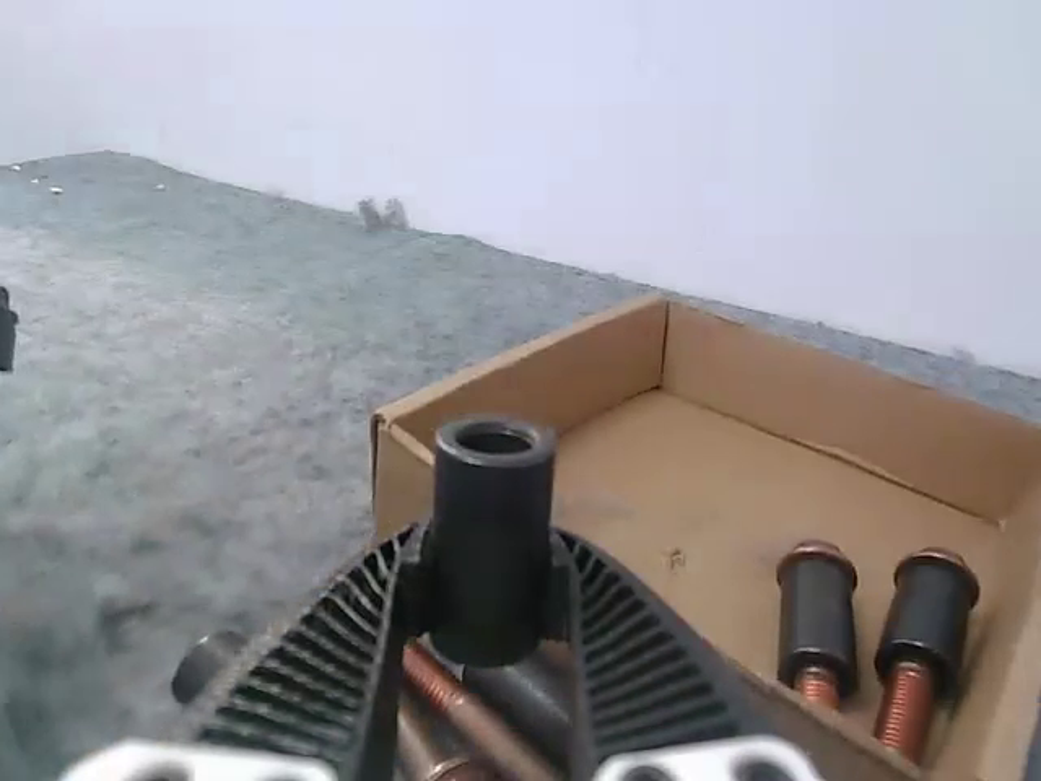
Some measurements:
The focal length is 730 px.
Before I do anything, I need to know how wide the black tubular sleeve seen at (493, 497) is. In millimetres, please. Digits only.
18
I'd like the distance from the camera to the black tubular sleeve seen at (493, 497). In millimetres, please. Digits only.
105
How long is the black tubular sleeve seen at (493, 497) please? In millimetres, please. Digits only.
38
